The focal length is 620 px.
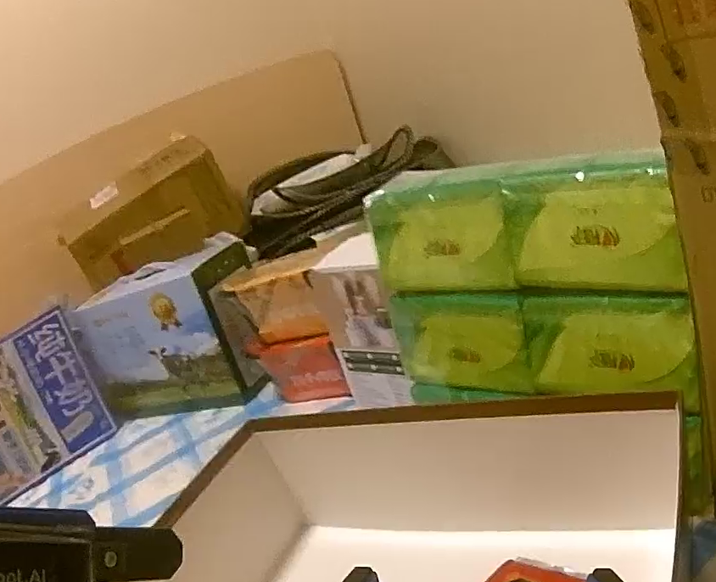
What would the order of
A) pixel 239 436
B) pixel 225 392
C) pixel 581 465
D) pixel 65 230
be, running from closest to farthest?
pixel 581 465 < pixel 239 436 < pixel 225 392 < pixel 65 230

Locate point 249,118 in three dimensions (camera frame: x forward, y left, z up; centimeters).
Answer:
(178.5, 32.2, 50.5)

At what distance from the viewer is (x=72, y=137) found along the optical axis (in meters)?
1.611

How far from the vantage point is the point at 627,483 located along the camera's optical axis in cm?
38.1

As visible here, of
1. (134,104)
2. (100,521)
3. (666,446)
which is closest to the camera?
(666,446)

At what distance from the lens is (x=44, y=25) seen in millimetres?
1533

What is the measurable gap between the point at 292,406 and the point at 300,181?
2.713ft

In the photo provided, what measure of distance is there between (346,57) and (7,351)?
1300 millimetres

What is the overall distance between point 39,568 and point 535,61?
121.2cm

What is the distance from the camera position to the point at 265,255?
1.431m

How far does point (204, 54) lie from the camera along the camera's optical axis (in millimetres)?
1726

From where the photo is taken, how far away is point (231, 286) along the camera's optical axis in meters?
0.797

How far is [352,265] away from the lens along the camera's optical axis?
2.021ft

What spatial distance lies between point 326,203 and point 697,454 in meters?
1.077

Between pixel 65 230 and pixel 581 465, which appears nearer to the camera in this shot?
pixel 581 465

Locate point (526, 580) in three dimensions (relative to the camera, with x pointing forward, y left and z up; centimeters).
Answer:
(38.7, -11.1, -19.5)

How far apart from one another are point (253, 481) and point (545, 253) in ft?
0.960

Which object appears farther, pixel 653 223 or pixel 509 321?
pixel 509 321

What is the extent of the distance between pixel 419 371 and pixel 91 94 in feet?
4.882

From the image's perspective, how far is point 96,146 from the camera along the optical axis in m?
1.616

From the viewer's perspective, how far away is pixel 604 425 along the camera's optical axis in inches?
14.67

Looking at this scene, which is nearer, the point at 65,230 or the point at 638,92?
the point at 638,92

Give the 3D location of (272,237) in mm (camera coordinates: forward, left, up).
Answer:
(1468, 198, 126)
